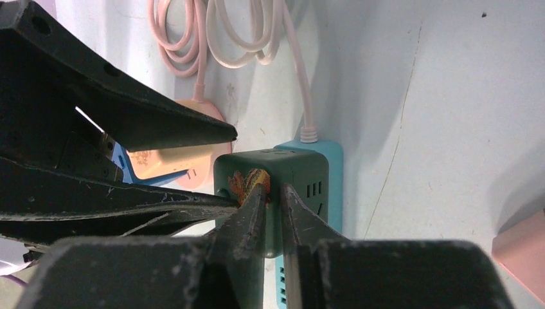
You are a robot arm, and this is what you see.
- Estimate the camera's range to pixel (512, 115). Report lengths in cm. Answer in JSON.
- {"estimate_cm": 14.9}
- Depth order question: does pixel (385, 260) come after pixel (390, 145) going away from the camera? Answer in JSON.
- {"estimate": false}
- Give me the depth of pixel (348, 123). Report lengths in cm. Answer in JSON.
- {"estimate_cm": 20.9}
